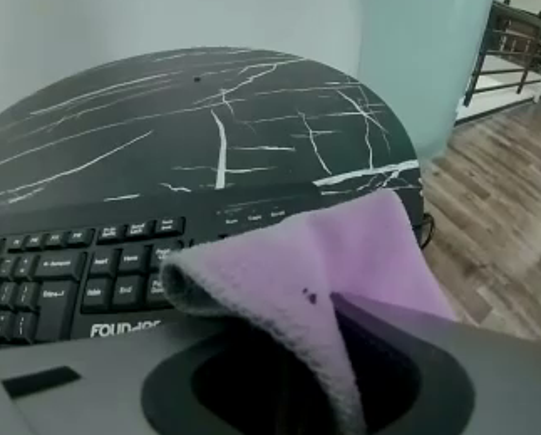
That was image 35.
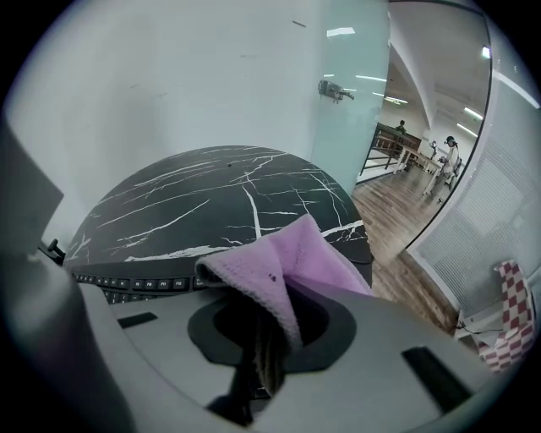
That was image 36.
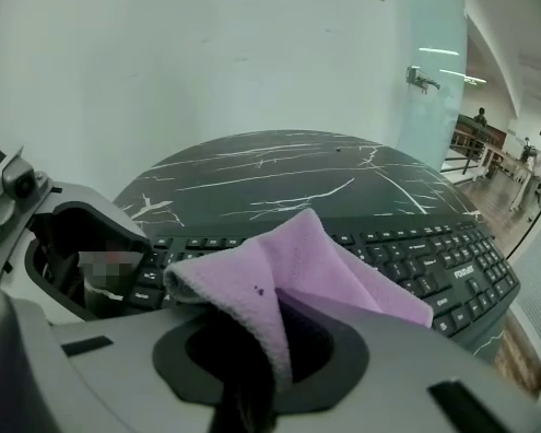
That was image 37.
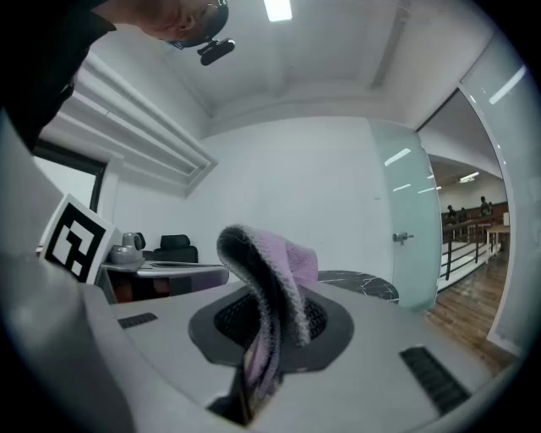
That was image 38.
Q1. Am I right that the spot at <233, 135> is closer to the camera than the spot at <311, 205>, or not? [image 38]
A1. no

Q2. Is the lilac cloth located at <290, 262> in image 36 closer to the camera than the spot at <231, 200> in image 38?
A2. yes

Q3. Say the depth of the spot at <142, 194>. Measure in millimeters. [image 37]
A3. 276

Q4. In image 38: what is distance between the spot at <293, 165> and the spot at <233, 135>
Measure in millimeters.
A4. 1011

